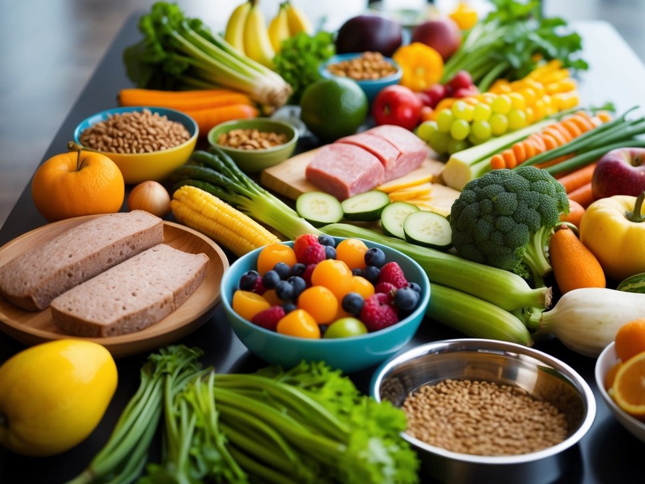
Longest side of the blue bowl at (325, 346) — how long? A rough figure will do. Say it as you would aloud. seventeen centimetres
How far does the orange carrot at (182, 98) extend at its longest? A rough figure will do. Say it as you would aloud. nineteen centimetres
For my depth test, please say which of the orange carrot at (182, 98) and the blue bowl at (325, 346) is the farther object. the orange carrot
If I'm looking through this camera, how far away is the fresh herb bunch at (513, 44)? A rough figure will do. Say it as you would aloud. one hundred eighty centimetres
